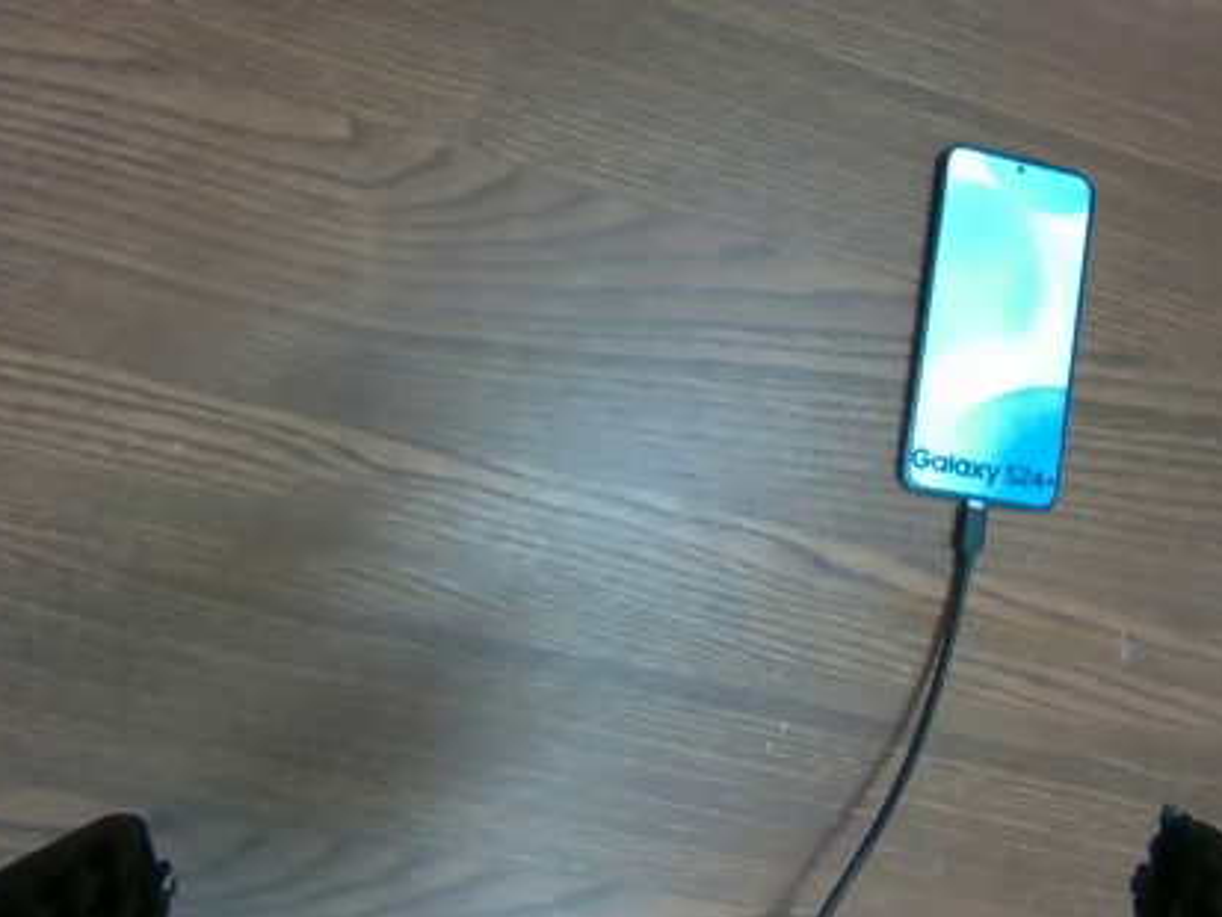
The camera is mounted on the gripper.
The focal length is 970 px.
- the phone seen at (1010, 246) overall length: 156 millimeters
